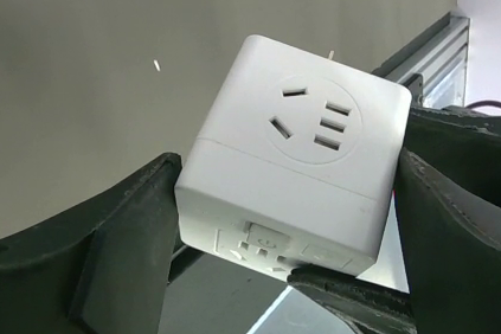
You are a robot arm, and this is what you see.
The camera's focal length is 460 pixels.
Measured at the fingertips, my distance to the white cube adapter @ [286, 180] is 2.2 cm.
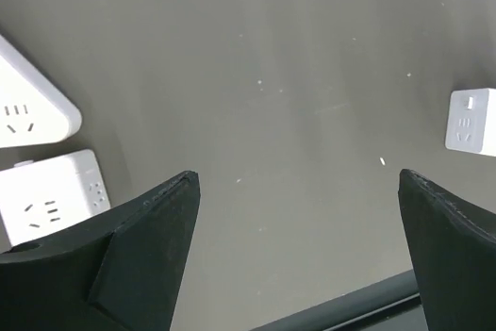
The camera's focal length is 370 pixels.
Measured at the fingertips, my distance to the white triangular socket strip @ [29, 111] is 24.2 cm.
